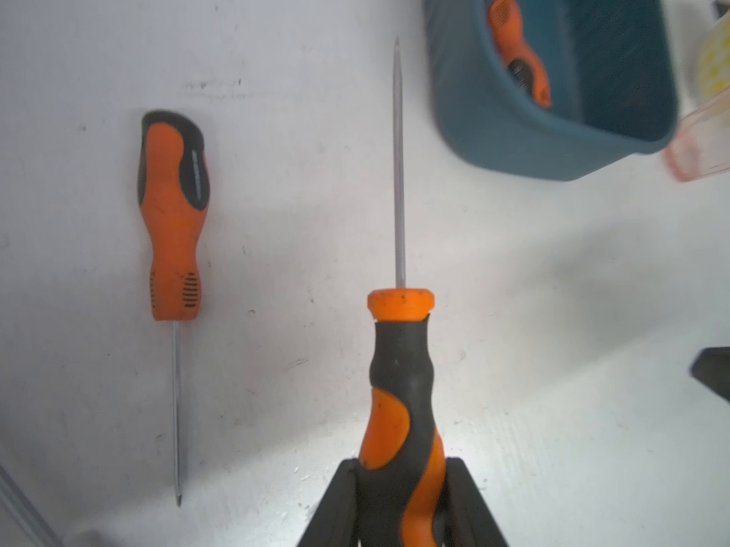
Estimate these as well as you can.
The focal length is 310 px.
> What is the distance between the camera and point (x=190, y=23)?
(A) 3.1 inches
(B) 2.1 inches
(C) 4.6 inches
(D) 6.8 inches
(D)
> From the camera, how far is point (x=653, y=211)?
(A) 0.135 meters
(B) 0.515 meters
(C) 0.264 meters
(C)
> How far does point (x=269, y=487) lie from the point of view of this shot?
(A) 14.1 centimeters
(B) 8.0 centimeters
(A)
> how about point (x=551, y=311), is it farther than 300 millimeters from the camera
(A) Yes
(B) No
(B)
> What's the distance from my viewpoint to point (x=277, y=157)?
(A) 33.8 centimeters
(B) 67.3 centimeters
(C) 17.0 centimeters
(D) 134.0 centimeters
(C)
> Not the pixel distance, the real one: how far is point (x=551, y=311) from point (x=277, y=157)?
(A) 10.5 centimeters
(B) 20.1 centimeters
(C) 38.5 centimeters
(B)
